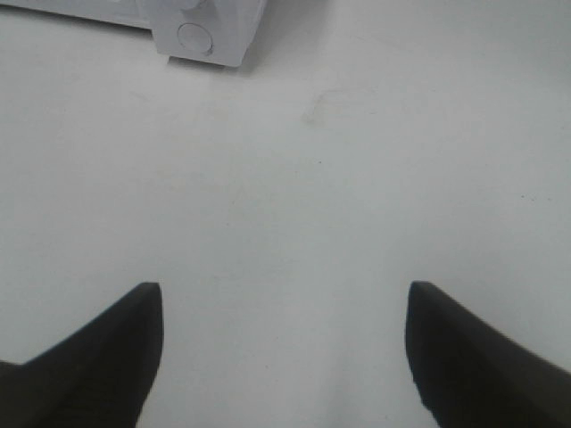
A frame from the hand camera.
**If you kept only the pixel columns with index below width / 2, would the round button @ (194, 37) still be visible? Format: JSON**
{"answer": "yes"}

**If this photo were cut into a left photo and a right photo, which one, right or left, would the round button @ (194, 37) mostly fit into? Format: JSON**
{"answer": "left"}

